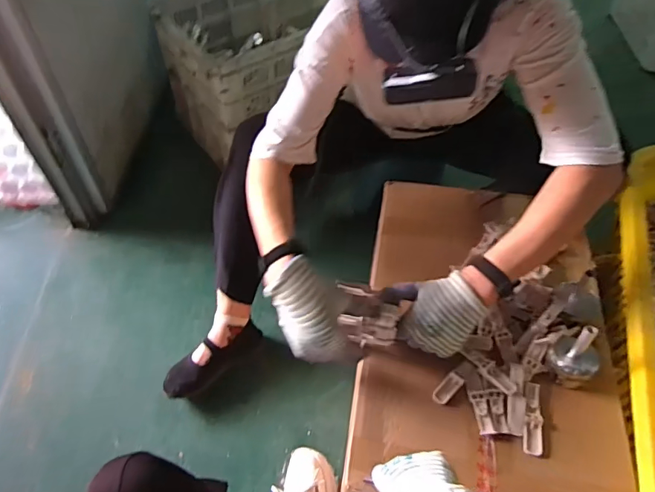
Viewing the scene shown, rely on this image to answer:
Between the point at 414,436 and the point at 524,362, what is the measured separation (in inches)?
7.90

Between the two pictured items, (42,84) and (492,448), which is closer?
(492,448)

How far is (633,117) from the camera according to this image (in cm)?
208.1

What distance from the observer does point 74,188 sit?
1.241 meters

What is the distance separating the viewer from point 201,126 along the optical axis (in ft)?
4.860

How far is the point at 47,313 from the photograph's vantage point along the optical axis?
1163mm

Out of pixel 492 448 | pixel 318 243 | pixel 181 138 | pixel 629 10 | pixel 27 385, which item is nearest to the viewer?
pixel 492 448

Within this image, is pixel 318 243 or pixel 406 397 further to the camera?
pixel 318 243

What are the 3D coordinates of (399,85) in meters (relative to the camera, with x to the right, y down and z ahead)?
(0.081, -0.185, 0.576)

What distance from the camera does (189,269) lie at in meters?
1.257

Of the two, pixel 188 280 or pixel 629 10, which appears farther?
pixel 629 10

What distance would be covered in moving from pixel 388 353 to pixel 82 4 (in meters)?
1.147

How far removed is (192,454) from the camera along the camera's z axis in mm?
991

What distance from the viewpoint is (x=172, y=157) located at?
163.3cm

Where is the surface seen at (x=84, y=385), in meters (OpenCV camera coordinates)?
(-0.552, 0.316, 1.015)

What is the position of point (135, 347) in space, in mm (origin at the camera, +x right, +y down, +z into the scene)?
(-464, 246, 1097)

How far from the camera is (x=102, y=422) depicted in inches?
38.05

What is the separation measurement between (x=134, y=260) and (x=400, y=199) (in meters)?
0.773

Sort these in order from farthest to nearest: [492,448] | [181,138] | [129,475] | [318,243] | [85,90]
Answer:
[181,138], [318,243], [85,90], [492,448], [129,475]

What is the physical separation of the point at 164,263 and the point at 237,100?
0.489 meters

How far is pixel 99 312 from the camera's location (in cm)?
116.3

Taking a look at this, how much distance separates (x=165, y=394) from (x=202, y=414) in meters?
0.099

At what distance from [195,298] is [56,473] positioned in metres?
0.494
